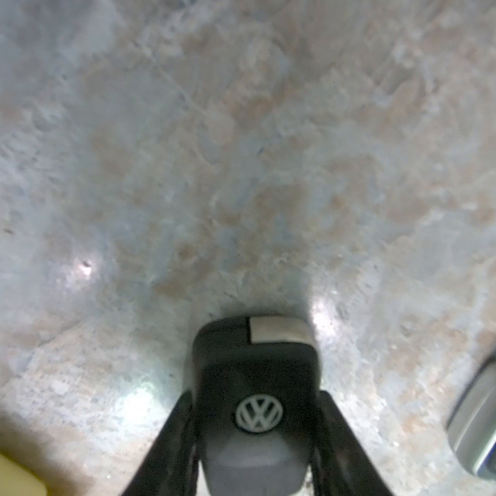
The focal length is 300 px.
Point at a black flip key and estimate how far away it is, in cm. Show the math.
Pixel: (256, 362)
Edges: (193, 406), (316, 405)
Size in the image = √((316 - 193)² + (406 - 405)²) = 123 px
Real size ≈ 3.3 cm
Distance from the camera = focal length · real size / size in the image = 300 · 3.3 / 123 = 8.0 cm
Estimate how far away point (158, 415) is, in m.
0.10
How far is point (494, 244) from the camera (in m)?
0.08
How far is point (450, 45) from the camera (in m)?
0.06
